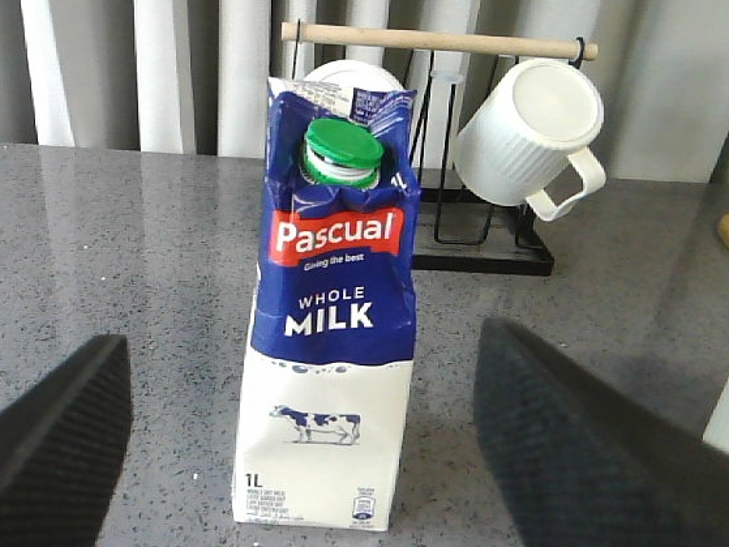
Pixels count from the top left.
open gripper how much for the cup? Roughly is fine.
around 99 mm
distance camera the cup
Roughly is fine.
around 442 mm
